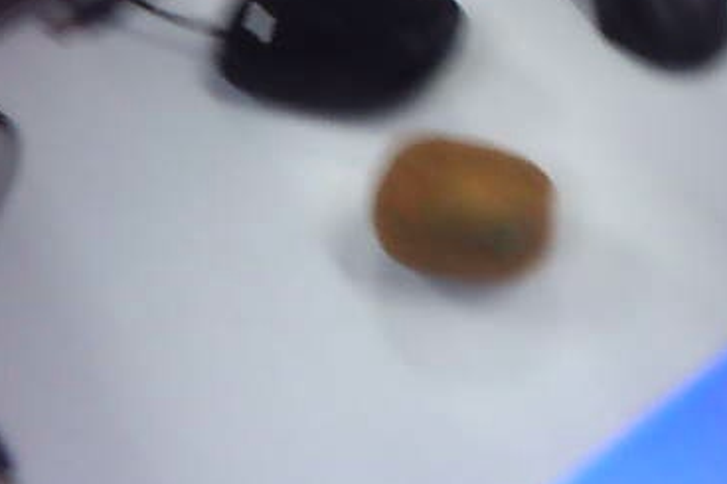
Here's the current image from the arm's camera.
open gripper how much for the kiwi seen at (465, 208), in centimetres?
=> 6.5
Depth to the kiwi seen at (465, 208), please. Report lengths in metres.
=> 0.307
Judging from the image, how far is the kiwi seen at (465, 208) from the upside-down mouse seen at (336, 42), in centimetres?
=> 10.9
